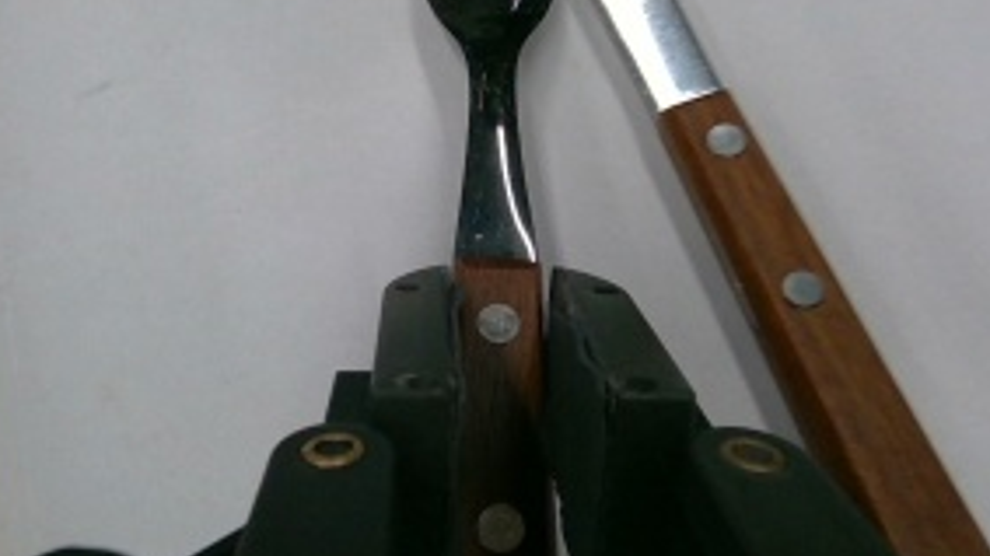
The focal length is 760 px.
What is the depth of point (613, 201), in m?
0.132
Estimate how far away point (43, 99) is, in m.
0.140
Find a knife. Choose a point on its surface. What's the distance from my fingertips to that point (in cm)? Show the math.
Where the fingertips would meet: pixel (483, 317), depth ≈ 11.2 cm
Knife: pixel (872, 452), depth ≈ 10.9 cm
Ahead = object depth − fingertip depth = 10.9 − 11.2 = -0.3 cm
Right of the fingertips ≈ 5.6 cm
Down from the fingertips ≈ 1.9 cm
Total distance = √(ahead² + right² + down²) = √((-0.3)² + 5.6² + 1.9²) = 5.9 cm
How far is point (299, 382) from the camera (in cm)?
12.3
